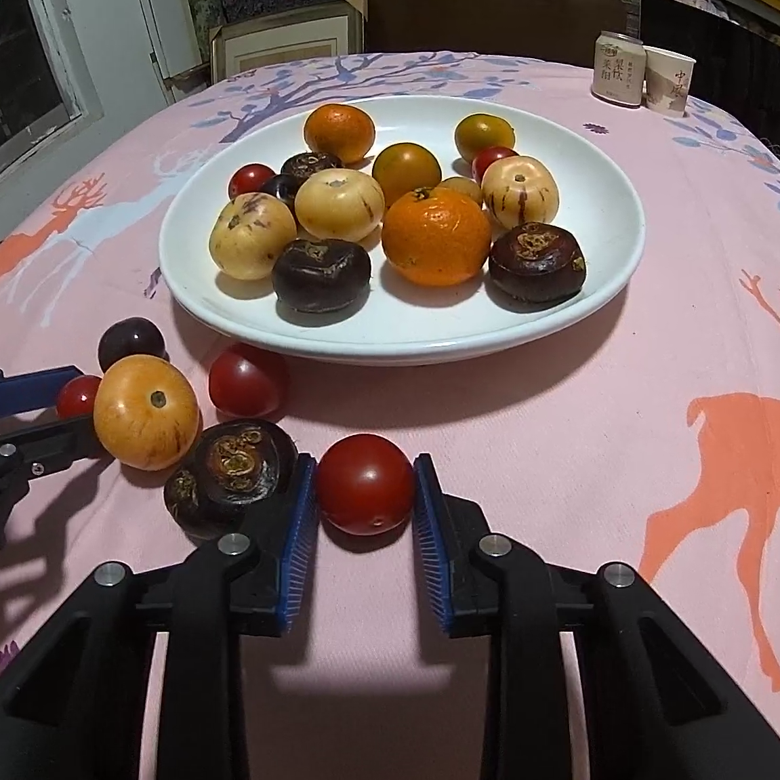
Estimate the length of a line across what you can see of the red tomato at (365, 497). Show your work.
True size ~ 3.1 cm
Edges: (365, 434), (365, 537)
Size in pixels = 537 - 434 = 103 px
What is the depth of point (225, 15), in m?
1.229
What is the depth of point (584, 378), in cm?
15.0
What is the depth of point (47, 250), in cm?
28.3
